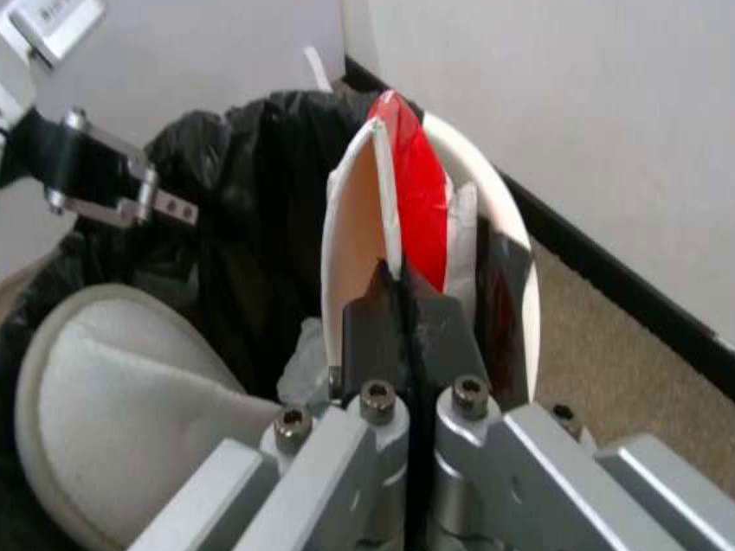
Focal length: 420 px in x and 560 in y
The camera depth at pixel x=693, y=323 is 22.4 inches.
Measured from the camera, the white slipper near x=113, y=386 is 8.1 inches away.
From the viewpoint of this photo, pixel x=9, y=254 is 27.6 inches away.
Out of pixel x=83, y=18 and pixel x=607, y=144, closest to the camera is pixel x=83, y=18.
The range from the camera to pixel x=604, y=304 is 25.6 inches.
The camera sees pixel x=286, y=364 at a depth of 13.3 inches.
Pixel x=121, y=104 appears at a camera distance of 28.3 inches.
